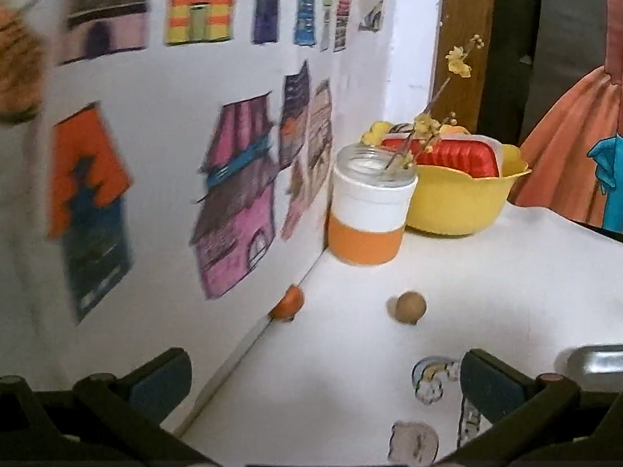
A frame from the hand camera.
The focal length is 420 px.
If a line-scan sensor read this frame column by column starting from the left edge, which would it capture first, the orange-and-white jar or the pink house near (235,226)?
Answer: the pink house
Does the orange-and-white jar fail to be nearer the lens than the pink house?
Answer: yes
If the robot clears objects from left to right in the image, which does it pick first, the pink house or the orange-and-white jar?
Answer: the pink house
Using a camera frame where z increases straight out from the lens, is the z value of the orange-and-white jar larger than that of the pink house?
Answer: yes
Suppose the small orange-brown fruit near (285,311) gets towed away from the small brown fruit near (412,306). Which side of the small orange-brown fruit near (285,311) is at the front, left or right?
Answer: left
Leave the rightmost of the two items and take the other. Which one gets taken, the small orange-brown fruit near (285,311) or the small brown fruit near (412,306)?
Answer: the small orange-brown fruit
